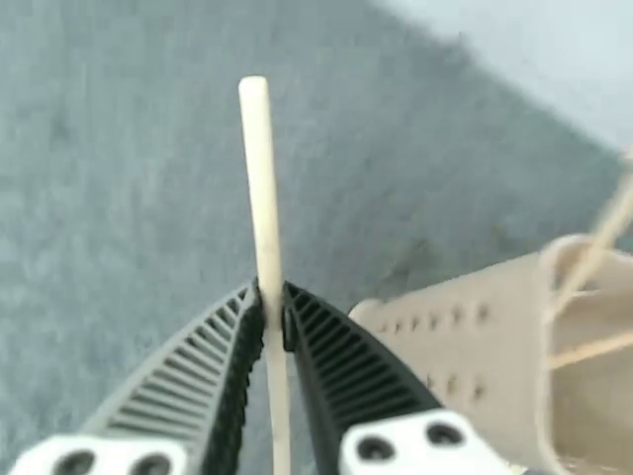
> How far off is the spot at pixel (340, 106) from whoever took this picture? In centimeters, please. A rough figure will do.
31 centimeters.
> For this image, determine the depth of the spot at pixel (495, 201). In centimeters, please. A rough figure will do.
33 centimeters.
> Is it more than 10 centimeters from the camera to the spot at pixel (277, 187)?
Yes.
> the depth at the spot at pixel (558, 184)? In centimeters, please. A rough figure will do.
36 centimeters.
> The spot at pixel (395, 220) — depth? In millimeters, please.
305 millimeters.
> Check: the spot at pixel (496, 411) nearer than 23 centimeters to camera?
Yes.
